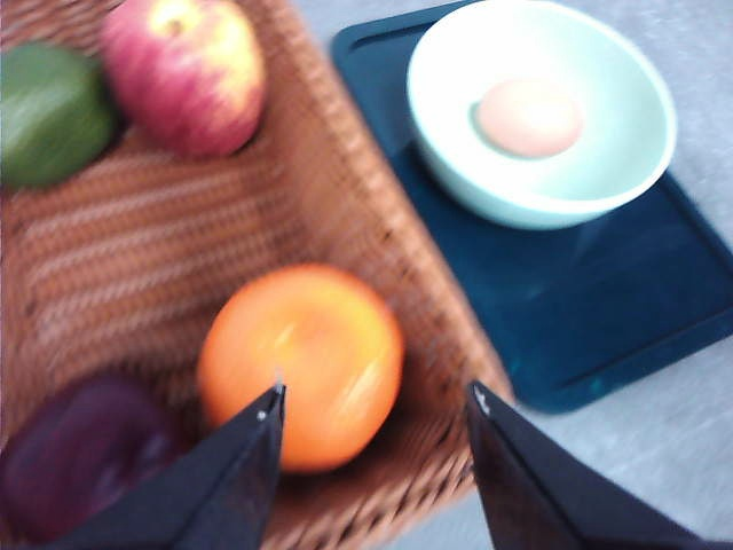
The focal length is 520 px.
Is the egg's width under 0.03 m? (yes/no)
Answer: No.
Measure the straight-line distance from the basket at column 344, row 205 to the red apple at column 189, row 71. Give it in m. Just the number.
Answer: 0.087
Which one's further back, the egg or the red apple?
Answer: egg
